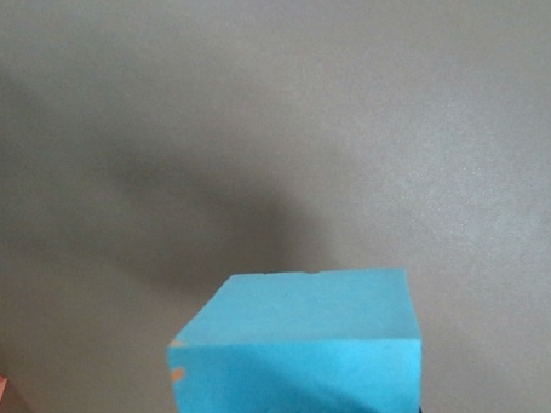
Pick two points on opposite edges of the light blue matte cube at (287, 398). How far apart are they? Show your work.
True span ≈ 5.9 cm
Edges: (176, 398), (418, 398)
Span in pixels = 418 − 176 = 242 px
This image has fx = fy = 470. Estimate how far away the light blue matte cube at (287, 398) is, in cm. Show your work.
Depth = focal length × true span ÷ span in pixels = 470 × 5.9 ÷ 242 = 11.5 cm
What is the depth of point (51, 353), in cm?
27.3
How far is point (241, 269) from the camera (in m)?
0.267
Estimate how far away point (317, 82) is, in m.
0.250
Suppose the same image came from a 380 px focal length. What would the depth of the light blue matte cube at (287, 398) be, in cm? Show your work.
Depth = focal length × true span ÷ span in pixels = 380 × 5.9 ÷ 242 = 9.3 cm
